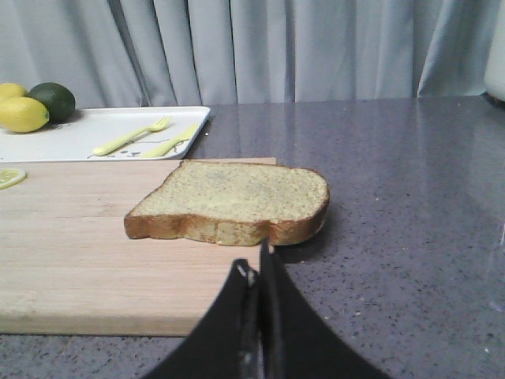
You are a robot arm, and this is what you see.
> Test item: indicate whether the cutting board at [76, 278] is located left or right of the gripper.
left
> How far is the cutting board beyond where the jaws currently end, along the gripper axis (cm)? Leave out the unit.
11.1
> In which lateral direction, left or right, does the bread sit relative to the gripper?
left
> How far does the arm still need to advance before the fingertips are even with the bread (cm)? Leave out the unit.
16.7
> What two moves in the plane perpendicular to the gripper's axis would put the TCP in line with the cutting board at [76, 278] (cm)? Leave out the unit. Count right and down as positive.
(-11.3, 7.4)
